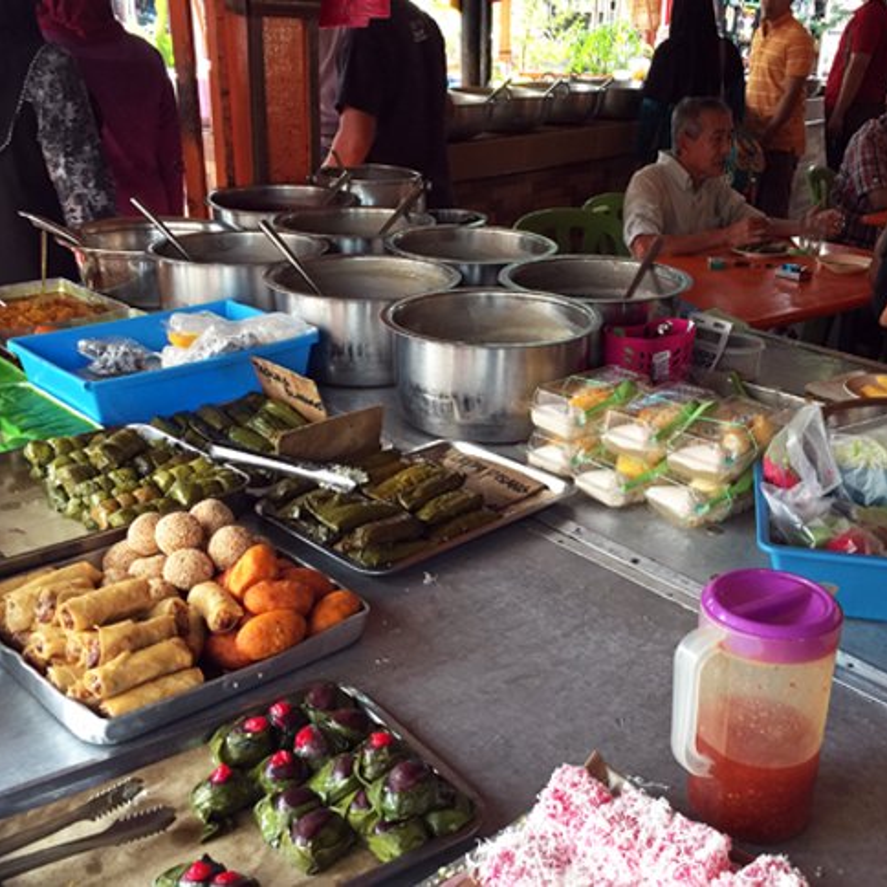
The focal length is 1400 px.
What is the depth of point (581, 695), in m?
1.366
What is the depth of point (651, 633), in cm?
147.1
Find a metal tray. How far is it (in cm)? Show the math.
Pixel: (171, 704)
Opposite edges: (28, 689), (354, 642)
Apparent span = √((354 - 28)² + (689 - 642)²) = 329 px
Physical span ≈ 31.1 cm
Depth = focal length × physical span / apparent span = 1400 × 31.1 / 329 = 132.3 cm
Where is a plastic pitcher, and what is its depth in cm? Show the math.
Pixel: (755, 700)
Opposite edges: (743, 840), (768, 570)
Apparent span = √((768 - 743)² + (840 - 570)²) = 271 px
Physical span ≈ 22.1 cm
Depth = focal length × physical span / apparent span = 1400 × 22.1 / 271 = 114.2 cm
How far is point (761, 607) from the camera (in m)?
1.130
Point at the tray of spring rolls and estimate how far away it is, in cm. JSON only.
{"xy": [160, 624], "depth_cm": 135.0}
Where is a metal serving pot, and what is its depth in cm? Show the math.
Pixel: (484, 358)
Opposite edges: (398, 378), (600, 327)
Apparent span = √((600 - 398)² + (378 - 327)²) = 208 px
Physical span ≈ 28.1 cm
Depth = focal length × physical span / apparent span = 1400 × 28.1 / 208 = 189.1 cm
